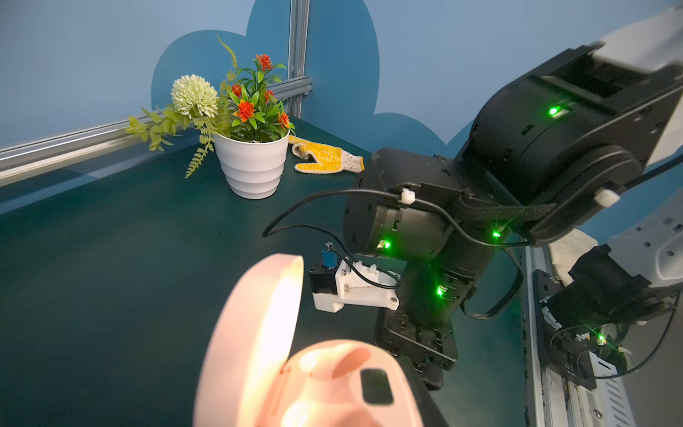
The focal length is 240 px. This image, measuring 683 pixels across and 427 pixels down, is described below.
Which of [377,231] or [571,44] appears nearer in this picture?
[377,231]

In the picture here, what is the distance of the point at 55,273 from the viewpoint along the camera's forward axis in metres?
0.299

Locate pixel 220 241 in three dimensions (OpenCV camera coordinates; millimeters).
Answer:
(-183, 5, 378)

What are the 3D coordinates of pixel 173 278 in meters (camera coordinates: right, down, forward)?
(-0.220, 0.051, 0.325)

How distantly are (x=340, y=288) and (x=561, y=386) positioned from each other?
358mm

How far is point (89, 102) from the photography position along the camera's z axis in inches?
14.44

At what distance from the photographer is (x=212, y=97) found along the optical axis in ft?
1.159

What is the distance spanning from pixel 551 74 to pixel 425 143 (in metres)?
0.527

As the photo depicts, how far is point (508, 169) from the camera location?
156 mm

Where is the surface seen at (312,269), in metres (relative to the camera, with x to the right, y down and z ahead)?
(-0.025, 0.032, 0.249)

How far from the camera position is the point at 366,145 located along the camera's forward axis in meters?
0.726

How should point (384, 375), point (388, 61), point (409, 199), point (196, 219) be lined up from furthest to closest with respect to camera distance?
point (388, 61)
point (196, 219)
point (409, 199)
point (384, 375)

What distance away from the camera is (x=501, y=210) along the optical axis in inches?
5.65

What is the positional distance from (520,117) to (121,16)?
0.533 metres

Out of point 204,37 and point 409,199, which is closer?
point 409,199

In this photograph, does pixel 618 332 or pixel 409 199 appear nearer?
pixel 409 199

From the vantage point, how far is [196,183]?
454 millimetres

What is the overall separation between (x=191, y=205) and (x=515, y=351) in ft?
1.845

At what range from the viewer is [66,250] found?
1.051 ft

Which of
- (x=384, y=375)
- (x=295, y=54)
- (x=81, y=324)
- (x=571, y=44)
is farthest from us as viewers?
(x=295, y=54)

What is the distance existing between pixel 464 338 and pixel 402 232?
28.8 centimetres

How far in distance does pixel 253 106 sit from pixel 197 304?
276 millimetres

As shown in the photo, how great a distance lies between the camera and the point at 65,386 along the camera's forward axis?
23.1 cm
